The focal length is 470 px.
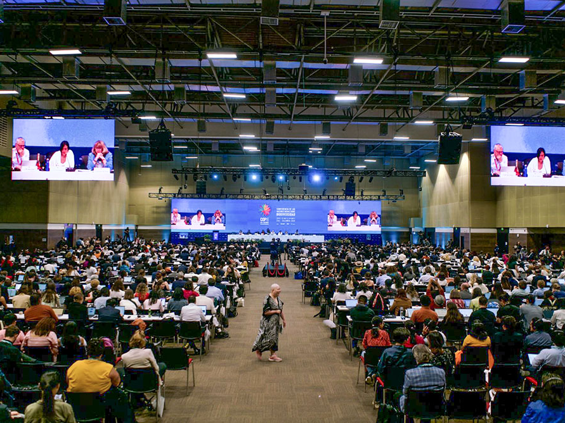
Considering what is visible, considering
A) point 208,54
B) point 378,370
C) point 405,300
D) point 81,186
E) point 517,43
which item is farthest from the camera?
point 81,186

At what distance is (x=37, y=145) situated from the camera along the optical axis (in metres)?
15.4

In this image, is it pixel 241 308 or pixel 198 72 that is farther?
pixel 198 72

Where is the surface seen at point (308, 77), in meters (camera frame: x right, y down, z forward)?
(0.95, -4.87, 16.94)

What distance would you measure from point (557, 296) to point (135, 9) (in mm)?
12015

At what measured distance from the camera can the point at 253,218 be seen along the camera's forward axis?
3713 cm

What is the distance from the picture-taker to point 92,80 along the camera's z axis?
1669cm

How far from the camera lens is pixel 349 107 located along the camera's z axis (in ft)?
71.8

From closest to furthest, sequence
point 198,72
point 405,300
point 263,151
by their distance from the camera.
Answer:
point 405,300
point 198,72
point 263,151

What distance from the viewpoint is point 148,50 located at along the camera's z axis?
12922 millimetres

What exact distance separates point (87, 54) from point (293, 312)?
32.1 ft

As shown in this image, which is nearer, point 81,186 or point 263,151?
point 81,186

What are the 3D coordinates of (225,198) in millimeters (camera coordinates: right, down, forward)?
(-4480, -1021, 36819)

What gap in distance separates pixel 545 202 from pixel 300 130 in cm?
1346

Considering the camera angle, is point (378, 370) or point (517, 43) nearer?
point (378, 370)

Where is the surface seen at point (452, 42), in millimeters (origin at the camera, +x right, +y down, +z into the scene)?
(5080, -5049, 13889)

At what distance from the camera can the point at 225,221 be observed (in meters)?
36.8

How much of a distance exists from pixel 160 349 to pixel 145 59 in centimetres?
1198

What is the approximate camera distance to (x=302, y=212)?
3742 centimetres

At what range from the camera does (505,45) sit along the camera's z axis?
13.9 m

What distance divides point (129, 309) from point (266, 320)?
2.59 meters

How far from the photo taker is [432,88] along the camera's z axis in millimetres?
16830

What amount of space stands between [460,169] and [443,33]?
16.9 m
